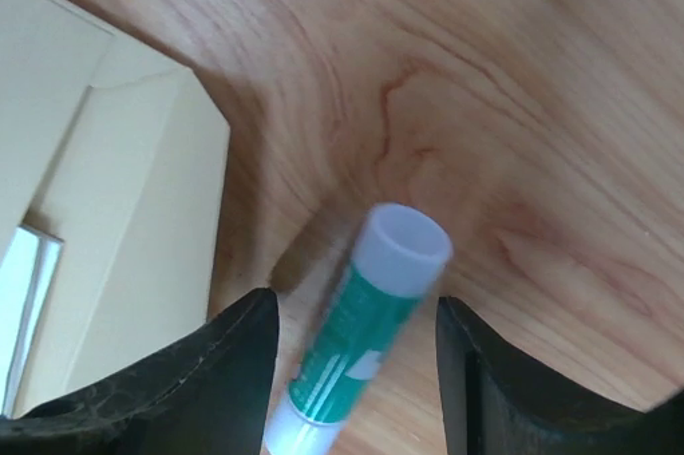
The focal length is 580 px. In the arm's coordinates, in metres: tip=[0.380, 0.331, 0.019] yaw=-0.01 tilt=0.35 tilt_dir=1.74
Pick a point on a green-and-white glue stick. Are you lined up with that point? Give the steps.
Green-and-white glue stick: pixel (404, 250)
Spot straight below the gripper: (354, 304)
Gap right in the image ~ 0.014 m
Gap up in the image ~ 0.023 m
Image right, in the arm's axes = (cos(yaw), sin(yaw)) = (cos(-0.01), sin(-0.01)) = (1.000, -0.010)
Image up, in the arm's axes = (-sin(yaw), cos(yaw)) = (0.010, 1.000)
Move = gap right * image right + gap up * image up = 0.014 * (1.000, -0.010) + 0.023 * (0.010, 1.000) = (0.014, 0.023) m
New position = tip + move = (0.380, 0.331) + (0.014, 0.023) = (0.394, 0.354) m
Length of the move = sqrt(0.014**2 + 0.023**2) = 0.027 m
Lined up (within 0.02 m)? 0.027 >= 0.02, so no
